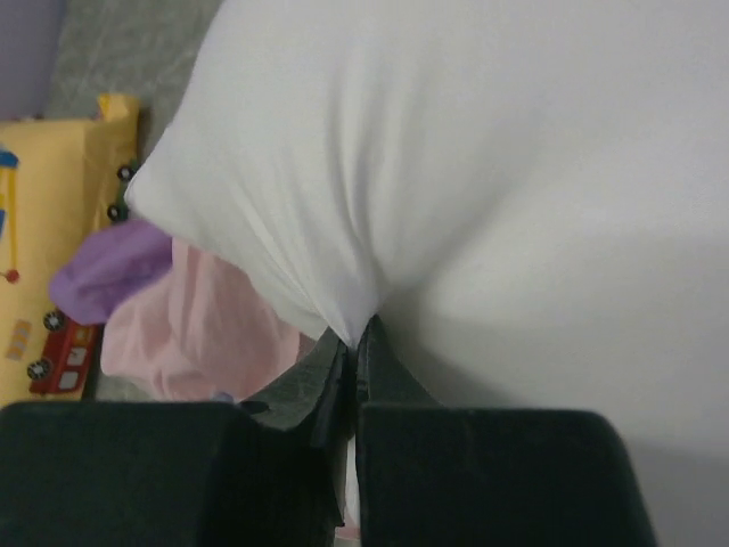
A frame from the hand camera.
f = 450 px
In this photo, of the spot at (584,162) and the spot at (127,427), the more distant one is the spot at (584,162).
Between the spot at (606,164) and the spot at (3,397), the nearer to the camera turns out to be the spot at (606,164).
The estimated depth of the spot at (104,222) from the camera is 475 millimeters.
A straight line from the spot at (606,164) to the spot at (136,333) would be 354 millimeters long.
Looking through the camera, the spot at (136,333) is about 356 millimeters away.
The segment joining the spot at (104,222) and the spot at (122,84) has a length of 188 millimeters.
